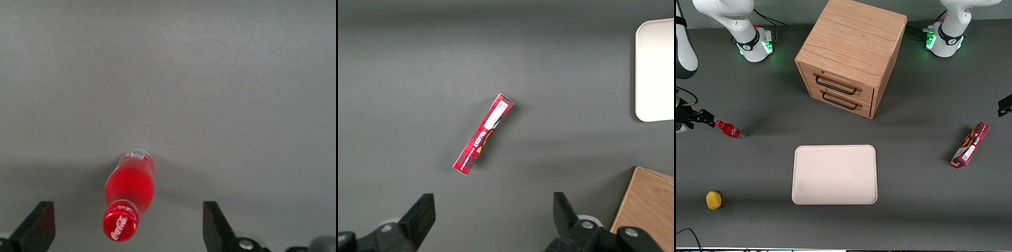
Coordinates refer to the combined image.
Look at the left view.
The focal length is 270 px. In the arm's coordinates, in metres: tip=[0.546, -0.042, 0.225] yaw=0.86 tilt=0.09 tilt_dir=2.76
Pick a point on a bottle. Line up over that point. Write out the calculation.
Bottle: pixel (128, 193)
Going straight down, the gripper lands at: (141, 144)
Error right in the image ≈ -0.006 m
Error up in the image ≈ -0.019 m
Image right, in the arm's axes = (cos(yaw), sin(yaw)) = (cos(0.86), sin(0.86)) = (0.652, 0.758)
Image up, in the arm's axes = (-sin(yaw), cos(yaw)) = (-0.758, 0.652)
Move = error right × image right + error up × image up = -0.006 × (0.652, 0.758) + (-0.019) × (-0.758, 0.652) = (0.010, -0.017) m
Goal = tip + move = (0.546, -0.042) + (0.010, -0.017) = (0.556, -0.059) m
Length of the move = √(0.010² + (-0.017)²) = 0.01972 m
Lined up before moving (within 0.02 m)? 0.01972 < 0.02, so yes
